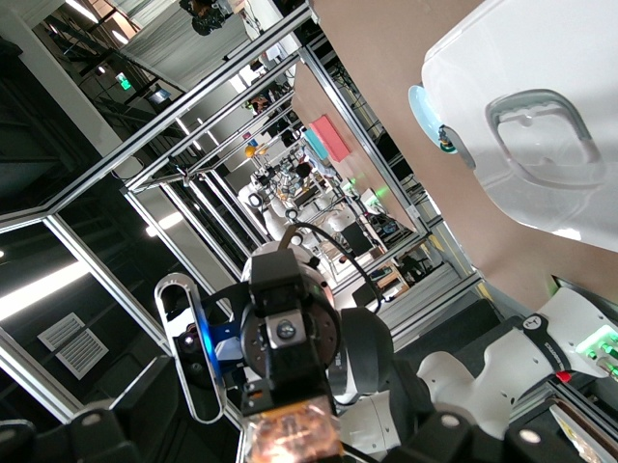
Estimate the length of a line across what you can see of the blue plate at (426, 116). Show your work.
Physical size ≈ 16.7 cm
Edge pixels: (412, 87), (444, 151)
Size in the image = √((444 - 412)² + (151 - 87)²) = 72 px
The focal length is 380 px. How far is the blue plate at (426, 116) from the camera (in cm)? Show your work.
Distance = focal length · physical size / size in the image = 380 · 16.7 / 72 = 88.1 cm
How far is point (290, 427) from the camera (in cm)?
19.4
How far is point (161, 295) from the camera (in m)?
0.268
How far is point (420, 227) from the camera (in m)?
2.192
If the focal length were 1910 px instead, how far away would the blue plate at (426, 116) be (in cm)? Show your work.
Distance = focal length · physical size / size in the image = 1910 · 16.7 / 72 = 443.0 cm
